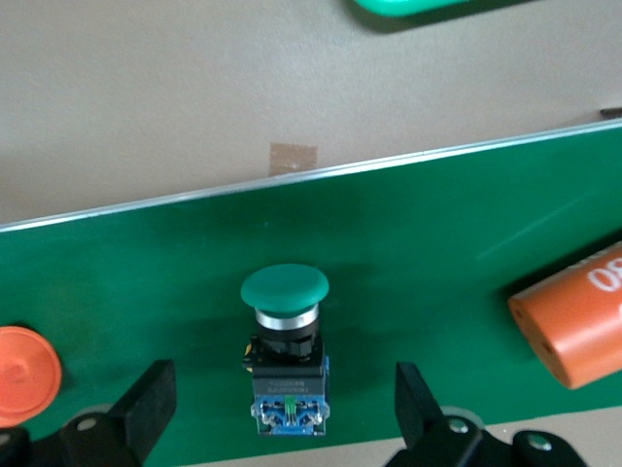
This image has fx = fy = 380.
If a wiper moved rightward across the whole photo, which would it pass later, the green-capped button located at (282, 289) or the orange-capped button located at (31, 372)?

The green-capped button

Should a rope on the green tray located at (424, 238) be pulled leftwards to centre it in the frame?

Yes

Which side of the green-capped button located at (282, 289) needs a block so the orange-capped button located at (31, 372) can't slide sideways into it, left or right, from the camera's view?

Left

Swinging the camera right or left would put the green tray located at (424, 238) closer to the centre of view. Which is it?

Right

